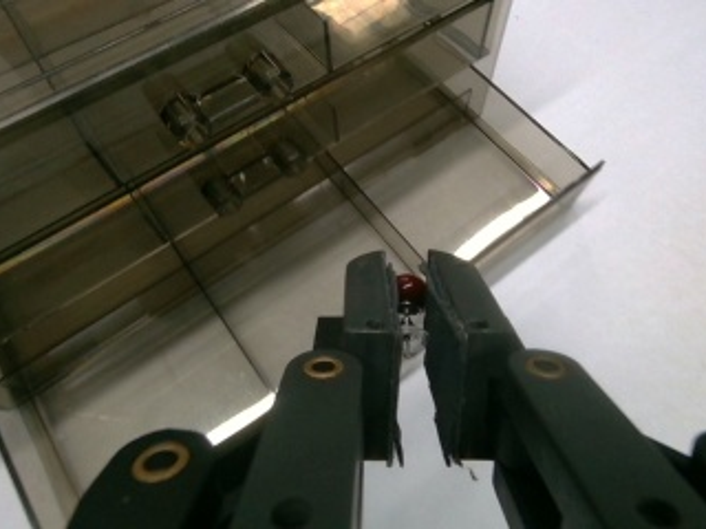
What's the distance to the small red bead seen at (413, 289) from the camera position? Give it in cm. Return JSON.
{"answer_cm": 10}
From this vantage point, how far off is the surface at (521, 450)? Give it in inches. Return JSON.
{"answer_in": 3}
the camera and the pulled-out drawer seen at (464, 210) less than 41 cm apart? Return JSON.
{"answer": true}
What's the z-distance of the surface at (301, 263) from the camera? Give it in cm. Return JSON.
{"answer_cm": 20}
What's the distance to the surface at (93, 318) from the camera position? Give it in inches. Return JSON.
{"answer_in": 7}
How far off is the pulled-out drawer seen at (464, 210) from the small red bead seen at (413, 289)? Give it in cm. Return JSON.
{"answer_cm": 12}
